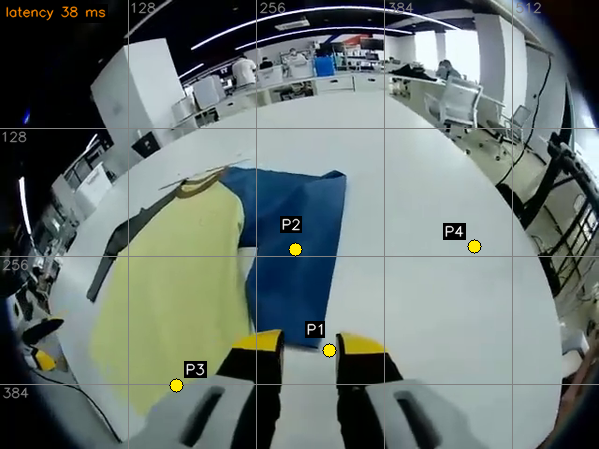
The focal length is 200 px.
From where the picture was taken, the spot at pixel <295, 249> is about 189 millimeters away.
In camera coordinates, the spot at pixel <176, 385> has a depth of 124 millimeters.
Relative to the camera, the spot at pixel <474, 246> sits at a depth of 164 millimeters.
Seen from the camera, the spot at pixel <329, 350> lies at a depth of 139 millimeters.
